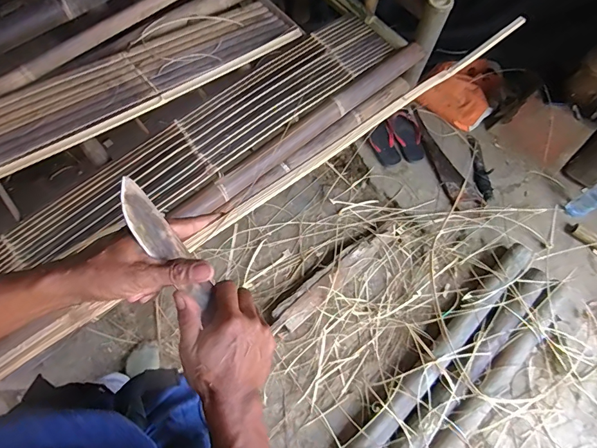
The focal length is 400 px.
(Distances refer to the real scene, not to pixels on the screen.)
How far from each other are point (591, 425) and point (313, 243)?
995 mm

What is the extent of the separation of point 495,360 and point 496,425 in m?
0.183

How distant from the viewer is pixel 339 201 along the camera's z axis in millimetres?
1461

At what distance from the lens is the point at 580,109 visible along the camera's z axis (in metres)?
1.278

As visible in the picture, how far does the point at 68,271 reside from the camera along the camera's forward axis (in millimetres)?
342

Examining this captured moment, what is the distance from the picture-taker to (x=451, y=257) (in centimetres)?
136.6

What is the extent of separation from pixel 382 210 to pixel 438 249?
9.12 inches

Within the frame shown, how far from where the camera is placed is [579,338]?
4.145 ft

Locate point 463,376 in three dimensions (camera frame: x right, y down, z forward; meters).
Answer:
(0.479, 0.444, 1.169)

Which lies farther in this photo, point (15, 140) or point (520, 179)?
point (520, 179)

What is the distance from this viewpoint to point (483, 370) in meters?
1.177

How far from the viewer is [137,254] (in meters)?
0.365

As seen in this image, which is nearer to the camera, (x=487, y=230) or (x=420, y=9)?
(x=420, y=9)

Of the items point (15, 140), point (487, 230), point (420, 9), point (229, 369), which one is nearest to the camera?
point (229, 369)

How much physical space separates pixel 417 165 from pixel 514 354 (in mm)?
697

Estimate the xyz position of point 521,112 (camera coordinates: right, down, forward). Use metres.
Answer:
(0.771, -0.386, 1.394)

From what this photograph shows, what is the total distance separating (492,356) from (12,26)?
5.302ft

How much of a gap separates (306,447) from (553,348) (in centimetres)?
83.3

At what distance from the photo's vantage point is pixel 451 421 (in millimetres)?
1130

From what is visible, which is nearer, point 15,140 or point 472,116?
point 15,140

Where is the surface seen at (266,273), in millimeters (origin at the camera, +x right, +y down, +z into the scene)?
(-109, 170, 1368)

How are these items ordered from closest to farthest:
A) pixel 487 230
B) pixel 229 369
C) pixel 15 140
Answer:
1. pixel 229 369
2. pixel 15 140
3. pixel 487 230

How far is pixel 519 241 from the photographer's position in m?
1.338
